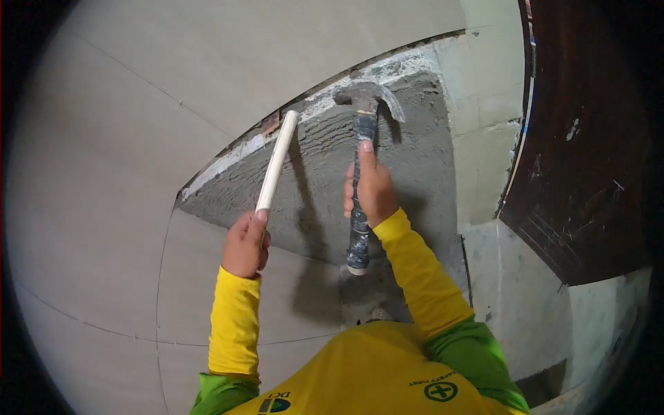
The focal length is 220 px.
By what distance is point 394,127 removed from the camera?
38.7 centimetres

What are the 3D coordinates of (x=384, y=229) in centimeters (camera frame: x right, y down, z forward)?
(7.5, 2.9, 30.9)

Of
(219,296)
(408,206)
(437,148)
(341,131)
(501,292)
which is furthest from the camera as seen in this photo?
(501,292)

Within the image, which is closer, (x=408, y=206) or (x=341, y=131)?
(x=341, y=131)

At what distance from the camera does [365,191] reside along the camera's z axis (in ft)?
0.988

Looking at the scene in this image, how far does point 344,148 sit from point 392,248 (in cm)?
23.3

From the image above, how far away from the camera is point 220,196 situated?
59.3 centimetres

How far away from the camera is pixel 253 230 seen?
313mm

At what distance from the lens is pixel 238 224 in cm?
31.7

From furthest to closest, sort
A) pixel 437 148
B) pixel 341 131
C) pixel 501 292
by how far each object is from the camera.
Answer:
pixel 501 292, pixel 437 148, pixel 341 131

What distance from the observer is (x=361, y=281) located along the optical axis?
4.724 feet

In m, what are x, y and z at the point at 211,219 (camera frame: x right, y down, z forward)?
(-0.476, 0.040, 0.736)

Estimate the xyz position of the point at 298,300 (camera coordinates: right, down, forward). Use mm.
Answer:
(-200, 528, 1155)

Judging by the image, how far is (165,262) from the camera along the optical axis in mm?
581

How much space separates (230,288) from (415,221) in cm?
76.1

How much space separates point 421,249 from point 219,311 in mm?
324

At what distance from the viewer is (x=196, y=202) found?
0.633m

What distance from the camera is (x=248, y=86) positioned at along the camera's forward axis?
0.346 meters

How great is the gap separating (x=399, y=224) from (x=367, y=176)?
85mm

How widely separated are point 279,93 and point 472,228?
1.272 meters

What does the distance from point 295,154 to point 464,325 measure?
1.515 feet

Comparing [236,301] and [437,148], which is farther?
[437,148]

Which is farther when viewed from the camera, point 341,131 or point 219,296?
point 341,131
